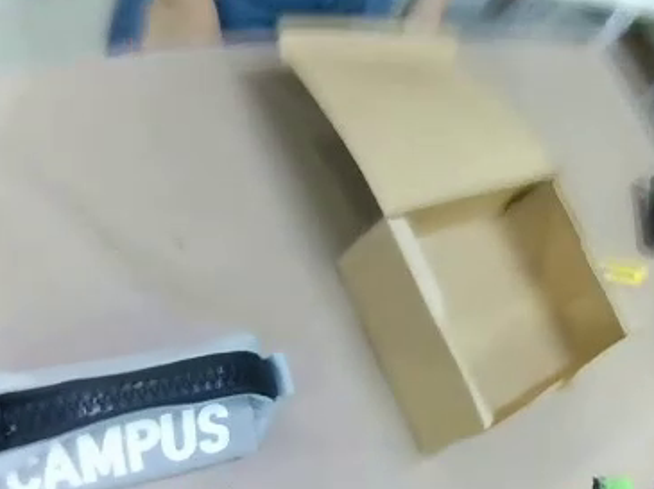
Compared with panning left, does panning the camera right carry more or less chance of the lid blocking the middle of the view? More.
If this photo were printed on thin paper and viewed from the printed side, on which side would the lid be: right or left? Right.
